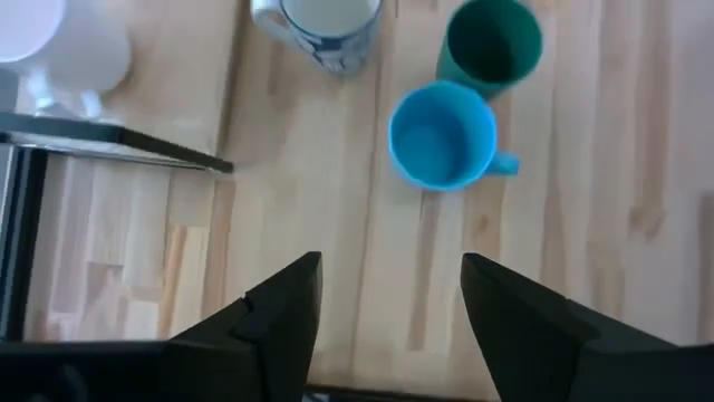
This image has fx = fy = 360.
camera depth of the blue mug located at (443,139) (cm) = 37.8
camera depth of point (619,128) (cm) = 38.4
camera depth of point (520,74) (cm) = 30.1
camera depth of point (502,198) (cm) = 38.2
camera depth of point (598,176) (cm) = 38.2
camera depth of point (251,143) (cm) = 38.5
